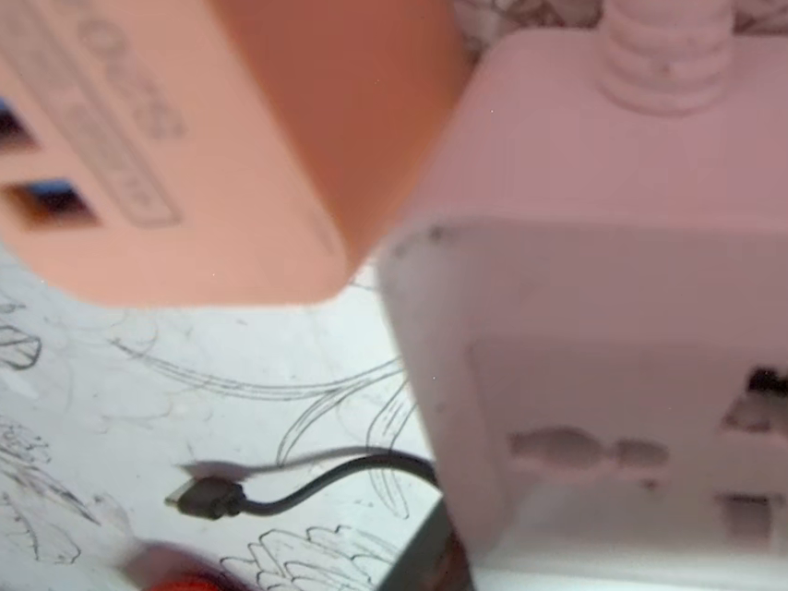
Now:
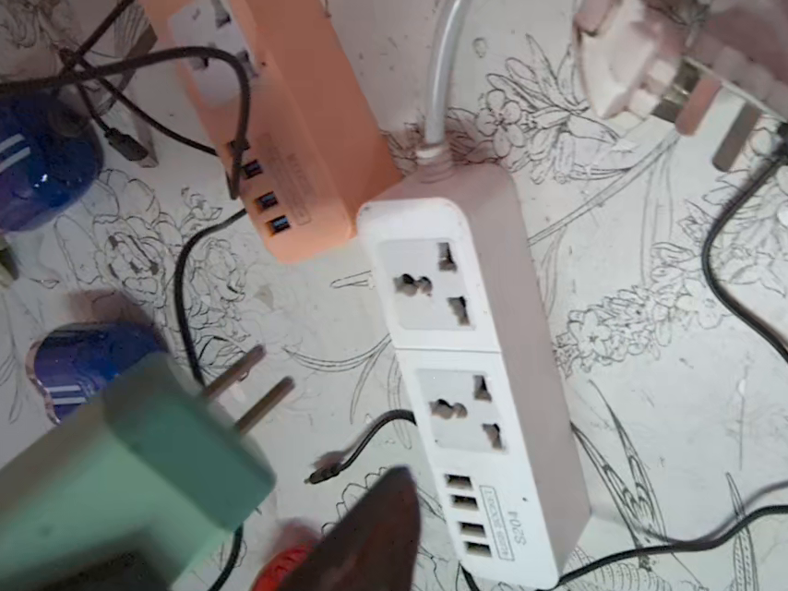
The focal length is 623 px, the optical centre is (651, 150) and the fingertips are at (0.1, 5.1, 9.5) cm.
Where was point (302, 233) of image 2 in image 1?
[144, 249]
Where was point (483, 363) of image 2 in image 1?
out of view
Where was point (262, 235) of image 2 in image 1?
out of view
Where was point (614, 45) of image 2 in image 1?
out of view
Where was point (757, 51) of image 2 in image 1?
out of view
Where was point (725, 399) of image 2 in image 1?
out of view
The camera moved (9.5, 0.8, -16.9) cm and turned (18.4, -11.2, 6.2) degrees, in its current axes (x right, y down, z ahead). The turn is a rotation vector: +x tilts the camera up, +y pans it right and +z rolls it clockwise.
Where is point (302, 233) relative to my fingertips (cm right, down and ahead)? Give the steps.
Match in image 1: (144, 249)
Lens distortion: small
Corrected for the turn = (144, 249) rotated by (-18.4, 11.2, -6.2) degrees = (300, 494)
Disparity in y = 494 − 233 = 261 px
Pixels from centre = 494 − 150 = 344 px
Depth = (focal length × move down − pixels from centre × move ahead) ÷ disparity = (623 × 0.8 − 344 × (-16.9)) ÷ 261 = (498.4 − (-5813.6)) ÷ 261 = 6312 ÷ 261 = 24.2 cm
Right of the camera ≈ -13.6 cm
Down from the camera ≈ 3.0 cm
From the fingertips = (right, down, depth) − fingertips = (-13.6, 3.0, 24.2) − (0.1, 5.1, 9.5) = (-13.7, -2.1, 14.7) cm
Between the fingers? no
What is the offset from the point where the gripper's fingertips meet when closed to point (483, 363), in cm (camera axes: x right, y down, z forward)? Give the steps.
Match in image 1: out of view, so can't triangulate
Estimated depth ≈ 22.8 cm
Right of the camera ≈ -6.1 cm
Down from the camera ≈ 7.3 cm
From the fingertips = (right, down, depth) − fingertips = (-6.1, 7.3, 22.8) − (0.1, 5.1, 9.5) = (-6.2, 2.2, 13.3) cm
Between the fingers? no
